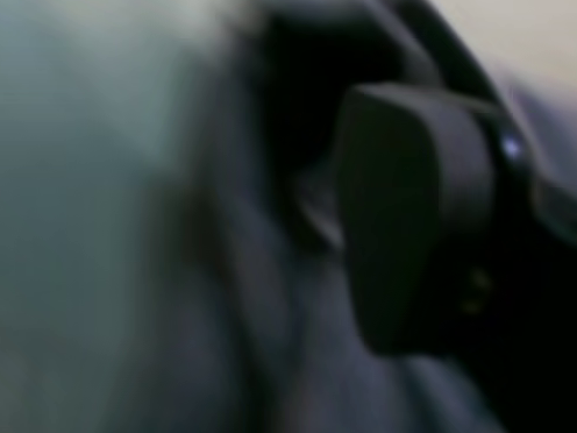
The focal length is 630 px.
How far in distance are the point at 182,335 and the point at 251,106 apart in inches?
3.40

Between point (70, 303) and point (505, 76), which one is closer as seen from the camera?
point (70, 303)

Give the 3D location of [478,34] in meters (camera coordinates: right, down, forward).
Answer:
(0.091, -0.091, 0.332)

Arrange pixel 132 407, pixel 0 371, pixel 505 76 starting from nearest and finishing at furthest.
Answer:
pixel 0 371 → pixel 132 407 → pixel 505 76

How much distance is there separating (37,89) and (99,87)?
0.82 inches

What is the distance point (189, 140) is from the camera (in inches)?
8.48

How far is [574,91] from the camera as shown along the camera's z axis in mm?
378

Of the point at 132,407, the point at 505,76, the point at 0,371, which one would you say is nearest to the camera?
the point at 0,371

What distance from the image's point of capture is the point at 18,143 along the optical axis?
0.173 meters

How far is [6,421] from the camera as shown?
0.164 metres

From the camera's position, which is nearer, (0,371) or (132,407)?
(0,371)

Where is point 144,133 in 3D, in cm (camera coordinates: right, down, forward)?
(-4.7, -2.7, 20.3)

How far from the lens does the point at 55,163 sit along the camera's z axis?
0.180 m

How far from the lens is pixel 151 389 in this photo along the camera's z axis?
199mm

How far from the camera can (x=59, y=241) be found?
0.179 meters

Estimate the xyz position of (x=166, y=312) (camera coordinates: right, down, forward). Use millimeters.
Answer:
(-40, 31, 206)

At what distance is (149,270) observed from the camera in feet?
0.663

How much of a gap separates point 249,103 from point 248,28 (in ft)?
0.097

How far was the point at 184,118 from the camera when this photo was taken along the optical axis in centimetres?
21.4

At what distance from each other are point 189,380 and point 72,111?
95mm

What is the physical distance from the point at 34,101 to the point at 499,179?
14.1 cm

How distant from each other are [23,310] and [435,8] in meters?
0.237
